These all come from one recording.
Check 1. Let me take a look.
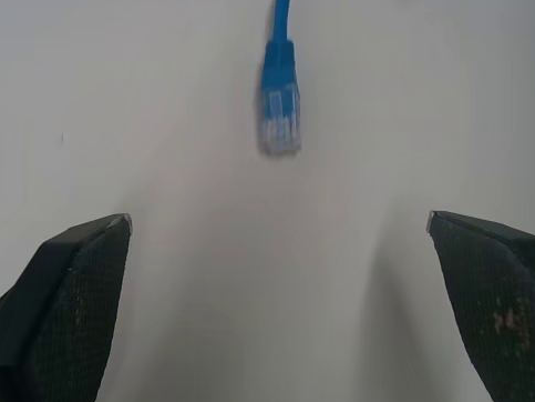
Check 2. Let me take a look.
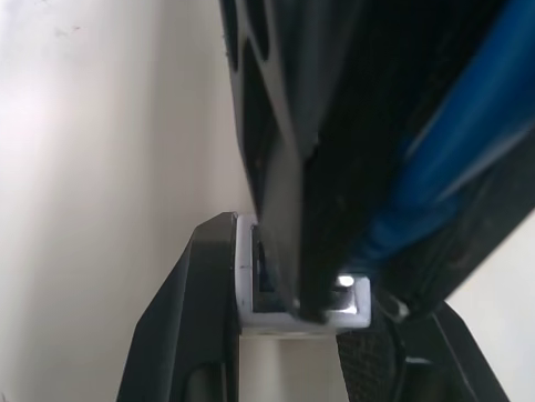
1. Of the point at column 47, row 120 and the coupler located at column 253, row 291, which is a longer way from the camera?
point at column 47, row 120
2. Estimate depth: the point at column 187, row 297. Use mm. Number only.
66
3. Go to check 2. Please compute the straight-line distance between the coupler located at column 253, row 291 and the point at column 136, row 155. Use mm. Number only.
54
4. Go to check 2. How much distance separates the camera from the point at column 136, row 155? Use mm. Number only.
109
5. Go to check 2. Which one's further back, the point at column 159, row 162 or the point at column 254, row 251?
point at column 159, row 162
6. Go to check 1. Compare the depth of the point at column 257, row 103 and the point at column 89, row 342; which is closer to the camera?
point at column 89, row 342
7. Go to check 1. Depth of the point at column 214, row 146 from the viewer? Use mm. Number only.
134
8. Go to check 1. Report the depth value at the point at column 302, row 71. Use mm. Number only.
149
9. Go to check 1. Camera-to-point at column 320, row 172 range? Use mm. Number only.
135
